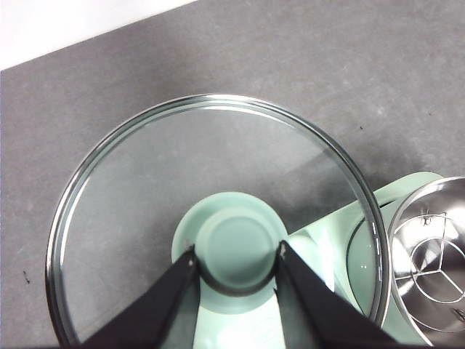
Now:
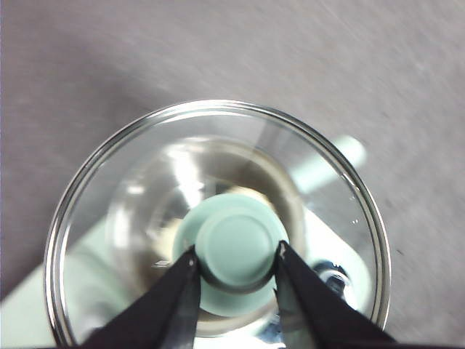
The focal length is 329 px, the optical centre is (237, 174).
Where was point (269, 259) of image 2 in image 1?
moved
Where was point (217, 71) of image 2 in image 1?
[434, 114]
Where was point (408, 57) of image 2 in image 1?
out of view
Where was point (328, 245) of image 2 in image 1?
out of view
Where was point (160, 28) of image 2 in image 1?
[390, 59]
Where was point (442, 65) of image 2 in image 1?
out of view
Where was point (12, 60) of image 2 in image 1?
[257, 49]
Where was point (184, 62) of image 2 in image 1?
[405, 96]
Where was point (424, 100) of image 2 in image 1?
out of view
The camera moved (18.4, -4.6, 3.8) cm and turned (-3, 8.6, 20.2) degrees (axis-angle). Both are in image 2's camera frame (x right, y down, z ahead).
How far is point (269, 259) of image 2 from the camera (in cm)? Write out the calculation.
Match in image 1: it moved, so can't triangulate
Depth by eye ≈ 11.0 cm
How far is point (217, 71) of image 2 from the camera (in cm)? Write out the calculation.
Match in image 1: (434, 114)
Lens distortion: small
Without the rotation = (434, 114) rotated by (3, -8.6, -20.2) degrees = (342, 48)
Disparity in x = 342 − 217 = 125 px
Pixels from centre = 342 − 237 = 105 px
Depth = (focal length × move right − pixels from centre × move ahead) ÷ disparity = (329 × 18.4 − 105 × 3.8) ÷ 125 = (6053.6 − 399) ÷ 125 = 5654.6 ÷ 125 = 45.2 cm
